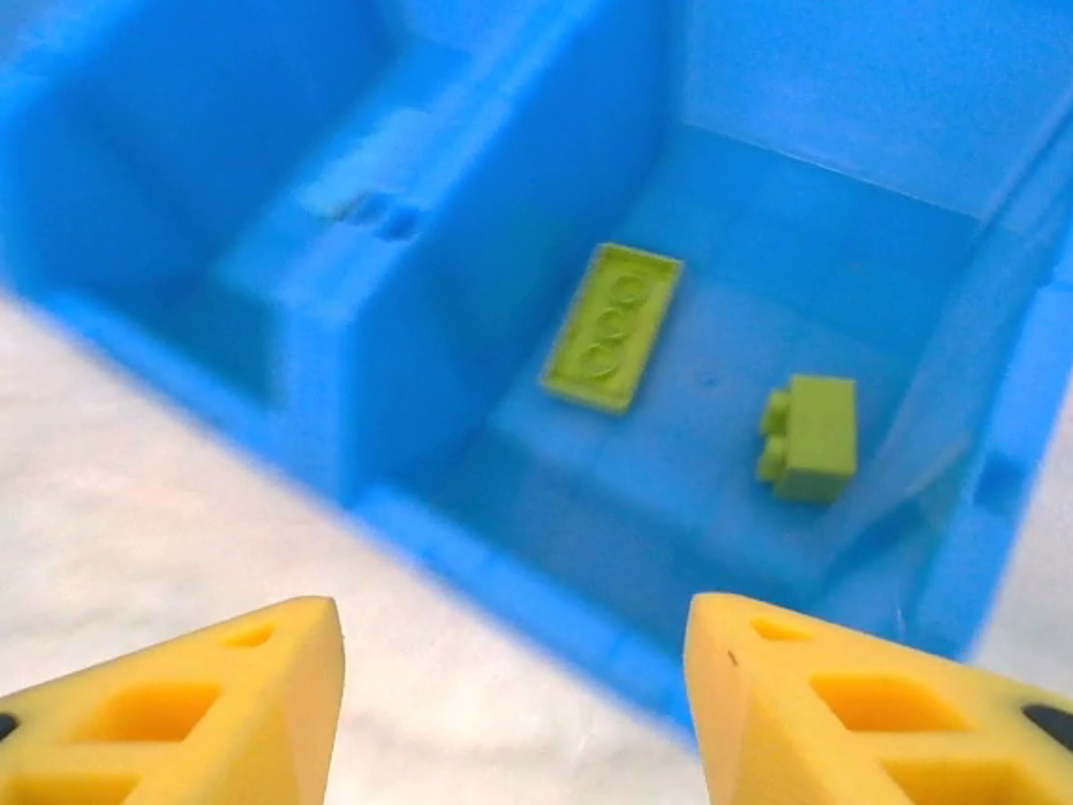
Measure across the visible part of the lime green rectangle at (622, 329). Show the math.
Actual size ≈ 3.3 cm
Endpoints: (569, 309), (652, 340)
Size in the image = √((652 − 569)² + (340 − 309)²) = 89 px
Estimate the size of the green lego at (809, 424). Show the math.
Actual size ≈ 4.1 cm
Endpoints: (803, 499), (814, 375)
Size in the image = √((814 − 803)² + (499 − 375)²) = 124 px
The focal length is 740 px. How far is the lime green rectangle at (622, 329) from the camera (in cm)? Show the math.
Distance = focal length × actual size / size in the image = 740 × 3.3 / 89 = 27.4 cm
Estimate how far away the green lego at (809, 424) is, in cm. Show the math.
Distance = focal length × actual size / size in the image = 740 × 4.1 / 124 = 24.5 cm
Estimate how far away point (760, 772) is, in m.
0.068
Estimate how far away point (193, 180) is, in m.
0.307
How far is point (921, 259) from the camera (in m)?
0.280
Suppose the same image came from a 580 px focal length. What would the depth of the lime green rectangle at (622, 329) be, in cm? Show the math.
Distance = focal length × actual size / size in the image = 580 × 3.3 / 89 = 21.5 cm
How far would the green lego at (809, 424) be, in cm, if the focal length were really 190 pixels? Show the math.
Distance = focal length × actual size / size in the image = 190 × 4.1 / 124 = 6.3 cm
